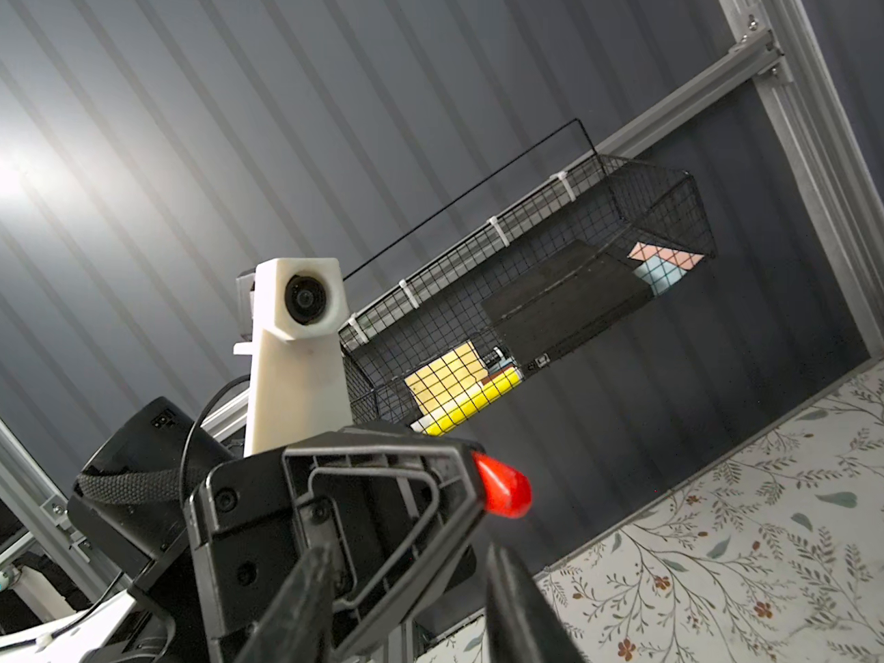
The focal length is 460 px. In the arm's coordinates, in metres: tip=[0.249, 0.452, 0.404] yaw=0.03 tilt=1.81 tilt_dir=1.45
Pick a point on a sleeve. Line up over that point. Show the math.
Sleeve: at (503, 486)
Spot straight below the gripper: below the image
Offset right in the image ≈ 0.022 m
Offset up in the image ≈ 0.015 m
Image right, in the arm's axes = (cos(yaw), sin(yaw)) = (cos(0.03), sin(0.03)) = (1.000, 0.030)
Image up, in the arm's axes = (-sin(yaw), cos(yaw)) = (-0.030, 1.000)
Move = offset right × image right + offset up × image up = 0.022 × (1.000, 0.030) + 0.015 × (-0.030, 1.000) = (0.022, 0.016) m
Target = tip + move = (0.249, 0.452) + (0.022, 0.016) = (0.271, 0.468) m
Length of the move = √(0.022² + 0.016²) = 0.027 m
Already lined up (within 0.02 m)? 0.027 ≥ 0.02, so no
